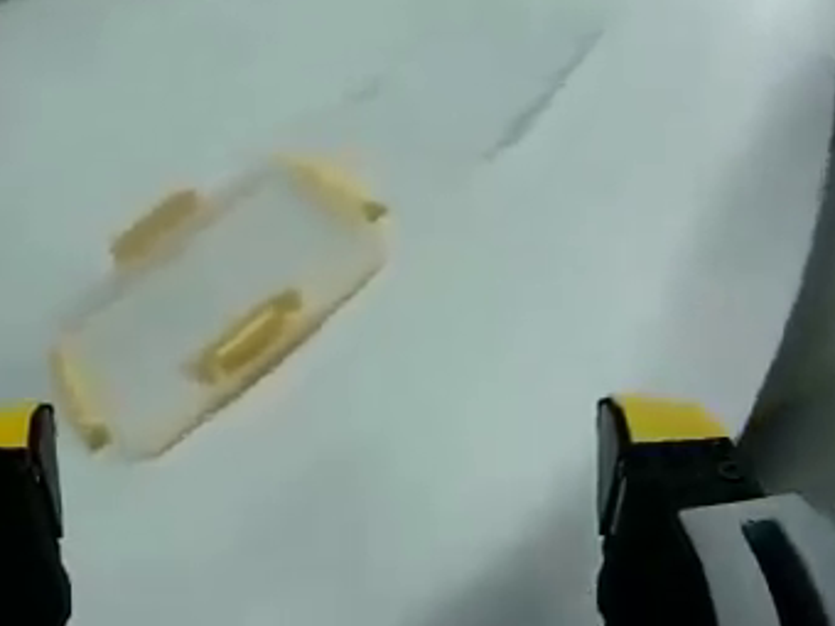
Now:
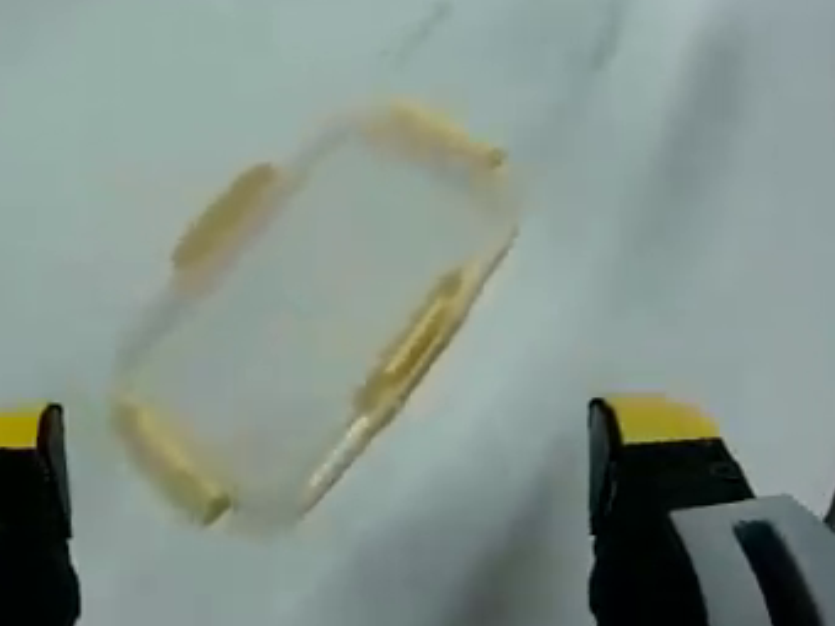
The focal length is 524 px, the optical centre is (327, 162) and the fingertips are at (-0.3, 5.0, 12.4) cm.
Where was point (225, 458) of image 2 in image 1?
[114, 404]
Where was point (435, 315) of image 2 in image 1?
[270, 321]
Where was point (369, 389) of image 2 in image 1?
[203, 363]
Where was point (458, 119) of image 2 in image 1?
[361, 174]
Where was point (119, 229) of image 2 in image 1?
[92, 226]
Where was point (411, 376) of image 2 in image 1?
[255, 364]
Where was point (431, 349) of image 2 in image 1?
[276, 347]
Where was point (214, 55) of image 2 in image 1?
[201, 94]
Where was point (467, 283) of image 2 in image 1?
[314, 302]
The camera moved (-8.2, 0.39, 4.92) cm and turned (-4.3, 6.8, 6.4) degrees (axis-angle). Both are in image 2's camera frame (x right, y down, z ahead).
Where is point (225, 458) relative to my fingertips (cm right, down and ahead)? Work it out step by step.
Match in image 1: (114, 404)
Lens distortion: too large to triangulate
Depth ~ 17.8 cm
Right of the camera ~ -4.0 cm
Down from the camera ~ 11.5 cm
From the fingertips = (right, down, depth) - fingertips = (-4.0, 11.5, 17.8) - (-0.3, 5.0, 12.4) = (-3.7, 6.5, 5.4) cm
Between the fingers? no
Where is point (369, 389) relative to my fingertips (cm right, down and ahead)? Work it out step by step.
Match in image 1: (203, 363)
Lens distortion: significant, but it mostly cancels in the depth
Corrected for the turn = (203, 363) rotated by (4.3, -6.8, -6.4) degrees = (161, 341)
Disparity in x = 161 - 369 = -208 px
Pixels from centre = 161 - 327 = -166 px
Depth = (focal length * move right - pixels from centre * move ahead) / disparity = (524 * (-8.2) - (-166) * 4.92) / (-208) = (-4296.8 - (-816.72)) / (-208) = -3480.08 / (-208) = 16.7 cm
Right of the camera ~ 1.4 cm
Down from the camera ~ 7.8 cm
From the fingertips = (right, down, depth) - fingertips = (1.4, 7.8, 16.7) - (-0.3, 5.0, 12.4) = (1.7, 2.8, 4.3) cm
Between the fingers? no
